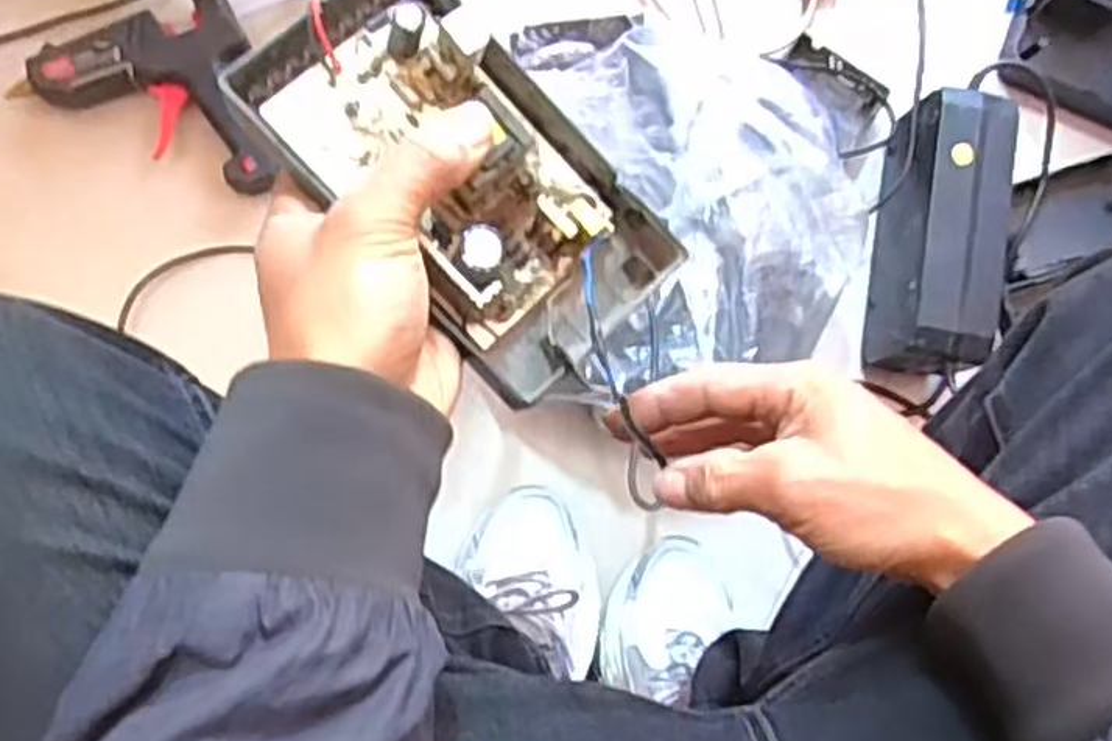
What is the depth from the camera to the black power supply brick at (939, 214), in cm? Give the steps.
Edge pixels: (959, 88), (927, 374)
Real size parallel to the image plane ≈ 23.2 cm
Size in pixels = √((959 - 927)² + (374 - 88)²) = 288 px
Focal length ≈ 1020 px
Depth = focal length · real size / size in pixels = 1020 · 23.2 / 288 = 82.2 cm
